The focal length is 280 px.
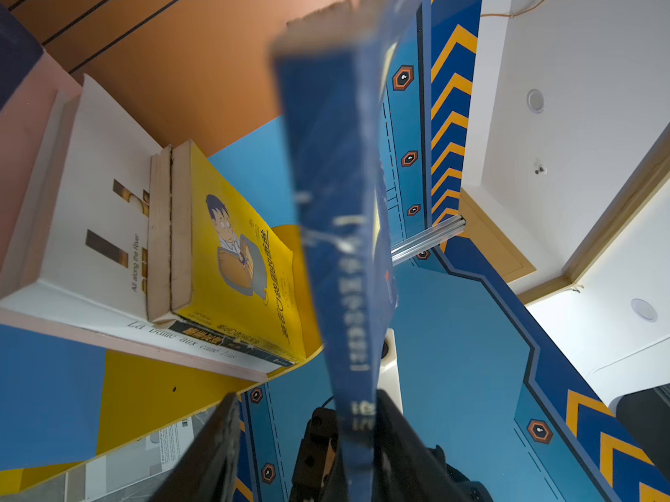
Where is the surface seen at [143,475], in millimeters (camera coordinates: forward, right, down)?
(495, -359, 393)

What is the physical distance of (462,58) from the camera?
565 mm

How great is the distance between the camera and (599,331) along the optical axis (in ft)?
7.609

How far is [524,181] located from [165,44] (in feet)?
8.440

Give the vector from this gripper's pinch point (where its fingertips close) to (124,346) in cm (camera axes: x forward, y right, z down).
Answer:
(7.5, -12.6, 0.8)

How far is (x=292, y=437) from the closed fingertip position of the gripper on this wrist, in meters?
0.859

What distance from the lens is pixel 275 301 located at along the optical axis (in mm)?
293

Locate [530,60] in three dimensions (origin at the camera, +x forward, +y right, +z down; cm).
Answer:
(180.5, 115.3, -106.7)

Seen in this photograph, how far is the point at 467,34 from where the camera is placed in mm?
533

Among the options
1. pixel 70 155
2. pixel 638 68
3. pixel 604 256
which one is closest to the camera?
pixel 70 155

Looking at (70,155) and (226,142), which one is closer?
(70,155)

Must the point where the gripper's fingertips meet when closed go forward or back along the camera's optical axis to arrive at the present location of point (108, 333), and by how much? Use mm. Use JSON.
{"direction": "forward", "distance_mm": 56}

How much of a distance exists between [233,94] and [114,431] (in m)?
0.503

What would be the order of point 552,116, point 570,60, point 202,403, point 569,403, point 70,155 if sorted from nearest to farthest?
1. point 70,155
2. point 202,403
3. point 569,403
4. point 570,60
5. point 552,116

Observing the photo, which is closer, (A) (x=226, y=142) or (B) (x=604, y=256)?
(A) (x=226, y=142)

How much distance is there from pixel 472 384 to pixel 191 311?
79.4cm

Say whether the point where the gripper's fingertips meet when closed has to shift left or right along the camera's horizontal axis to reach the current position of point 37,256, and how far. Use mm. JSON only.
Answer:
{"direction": "left", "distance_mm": 120}

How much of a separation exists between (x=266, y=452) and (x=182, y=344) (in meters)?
0.786

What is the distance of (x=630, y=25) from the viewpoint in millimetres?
1312

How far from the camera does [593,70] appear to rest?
151.6cm

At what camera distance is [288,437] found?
816 mm

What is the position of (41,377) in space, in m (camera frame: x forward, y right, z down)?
(0.318, -0.371, 0.150)

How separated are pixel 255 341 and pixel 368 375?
18.3 centimetres

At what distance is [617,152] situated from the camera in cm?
159.6

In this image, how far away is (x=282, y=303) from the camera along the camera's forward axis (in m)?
0.313

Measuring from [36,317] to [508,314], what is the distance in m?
0.939
